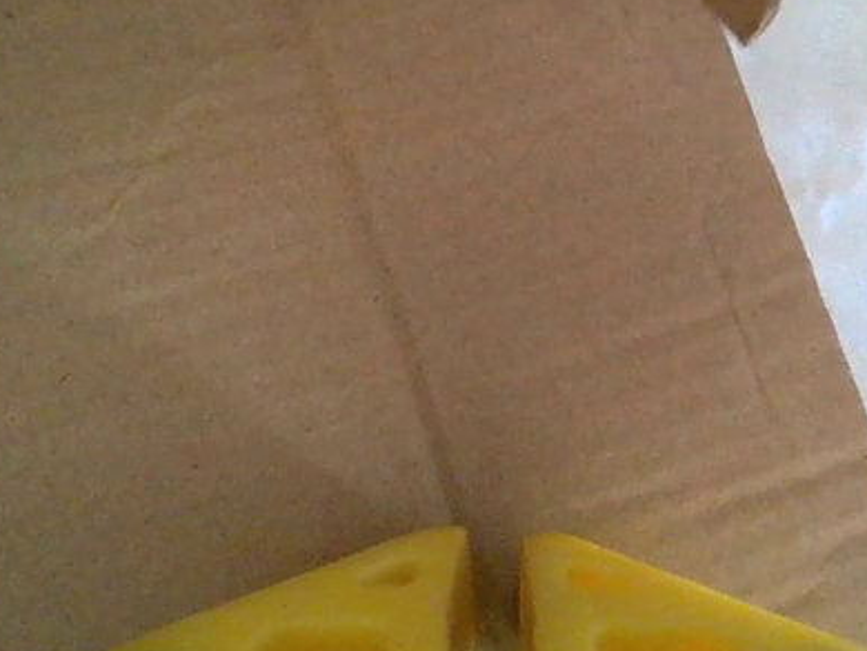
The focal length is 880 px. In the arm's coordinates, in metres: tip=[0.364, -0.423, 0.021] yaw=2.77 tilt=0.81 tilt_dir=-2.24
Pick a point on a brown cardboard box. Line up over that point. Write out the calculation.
Brown cardboard box: at (250, 238)
Spot straight below the gripper: (487, 574)
Error right in the image ≈ -0.029 m
Error up in the image ≈ 0.036 m
Image right, in the arm's axes = (cos(yaw), sin(yaw)) = (cos(2.77), sin(2.77)) = (-0.932, 0.363)
Image up, in the arm's axes = (-sin(yaw), cos(yaw)) = (-0.363, -0.932)
Move = error right · image right + error up · image up = -0.029 · (-0.932, 0.363) + 0.036 · (-0.363, -0.932) = (0.014, -0.044) m
Goal = tip + move = (0.364, -0.423) + (0.014, -0.044) = (0.378, -0.467) m
Length of the move = √(0.014² + (-0.044)²) = 0.046 m
Lined up before moving (within 0.02 m)? 0.046 ≥ 0.02, so no
